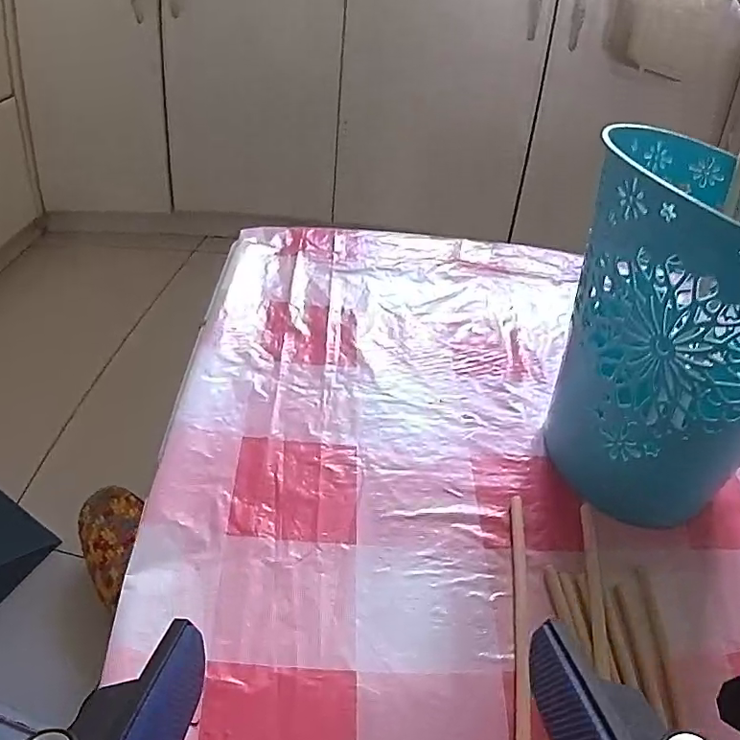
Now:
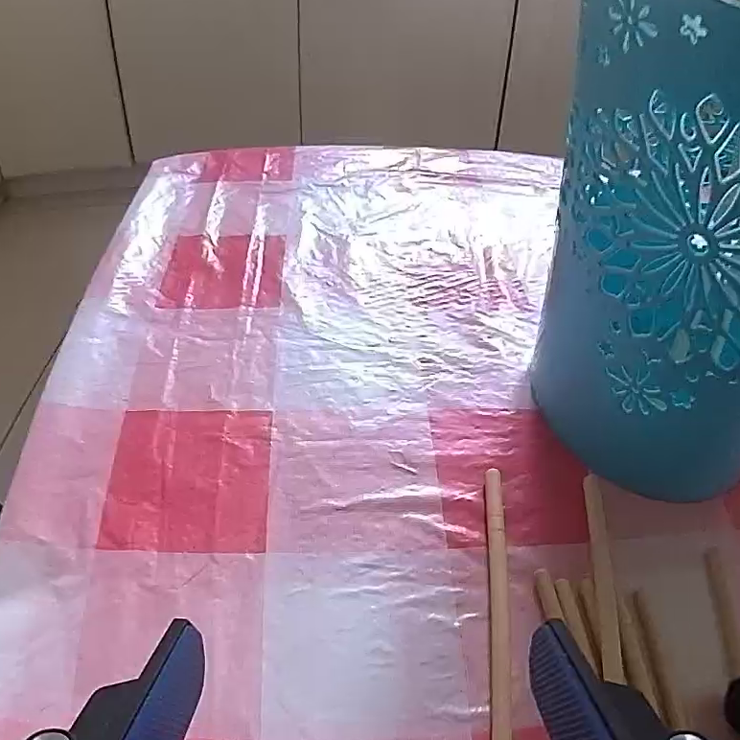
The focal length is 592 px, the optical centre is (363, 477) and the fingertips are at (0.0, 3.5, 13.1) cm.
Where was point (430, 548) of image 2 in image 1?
[472, 548]
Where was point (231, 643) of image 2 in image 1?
[333, 604]
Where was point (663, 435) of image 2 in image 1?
[638, 476]
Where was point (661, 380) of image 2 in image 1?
[637, 436]
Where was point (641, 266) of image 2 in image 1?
[626, 359]
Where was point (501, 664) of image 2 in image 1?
[522, 628]
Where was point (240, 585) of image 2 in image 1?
[338, 565]
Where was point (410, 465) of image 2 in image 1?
[457, 491]
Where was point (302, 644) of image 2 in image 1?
[384, 607]
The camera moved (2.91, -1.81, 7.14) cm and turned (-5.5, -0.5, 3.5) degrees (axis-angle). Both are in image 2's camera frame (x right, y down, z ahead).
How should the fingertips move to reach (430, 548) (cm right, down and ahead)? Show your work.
Same point in image 1: (472, 548)
Lens distortion: small
With the camera's turn undone = (472, 548) rotated by (5.5, 0.5, -3.5) degrees = (479, 484)
Shift in y = 484 - 548 = -64 px
Pixels from centre = 484 - 477 = 7 px
Depth = (focal length × move down - pixels from centre × move ahead) / shift = (592 × (-1.81) - 7 × 7.14) / (-64) = (-1071.52 - 49.98) / (-64) = -1121.5 / (-64) = 17.5 cm
Right of the camera = (x - centre x) × depth / focal length = (430 - 363) × 17.5 / 592 = 2.0 cm
Down from the camera = (y - centre y) × depth / focal length = (548 - 477) × 17.5 / 592 = 2.1 cm
From the fingertips = (right, down, depth) - fingertips = (2.0, 2.1, 17.5) - (0.0, 3.5, 13.1) = (2.0, -1.4, 4.4) cm
Between the fingers? no
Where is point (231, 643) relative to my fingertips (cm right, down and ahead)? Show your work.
Same point in image 1: (333, 604)
Lens distortion: small
With the camera's turn undone = (333, 604) rotated by (5.5, 0.5, -3.5) degrees = (345, 547)
Shift in x = 345 - 231 = 114 px
Pixels from centre = 345 - 363 = -18 px
Depth = (focal length × move right - pixels from centre × move ahead) / shift = (592 × 2.91 - (-18) × 7.14) / 114 = (1722.72 - (-128.52)) / 114 = 1851.24 / 114 = 16.2 cm
Right of the camera ≈ -3.8 cm
Down from the camera ≈ 4.8 cm
From the fingertips = (right, down, depth) - fingertips = (-3.8, 4.8, 16.2) - (0.0, 3.5, 13.1) = (-3.8, 1.3, 3.1) cm
Between the fingers? no
